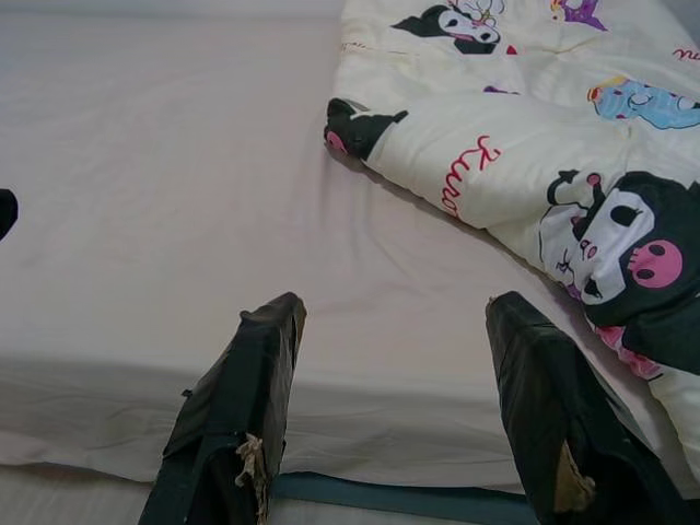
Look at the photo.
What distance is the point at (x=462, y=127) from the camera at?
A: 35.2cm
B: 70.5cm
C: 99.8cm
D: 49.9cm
D
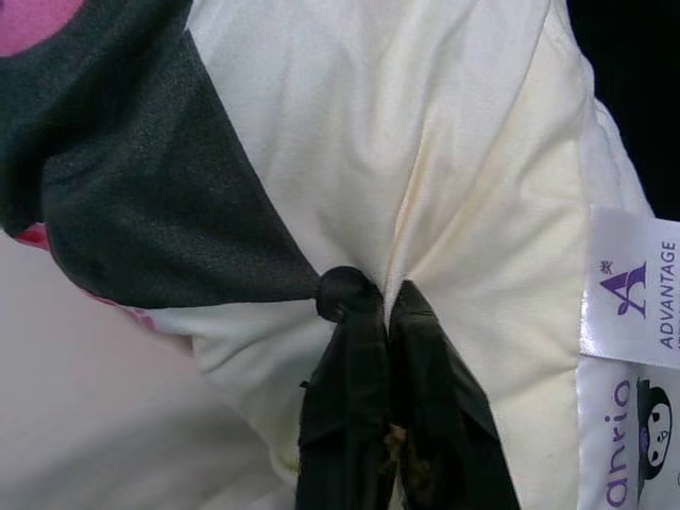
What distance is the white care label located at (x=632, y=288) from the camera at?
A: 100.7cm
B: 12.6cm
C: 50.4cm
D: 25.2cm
B
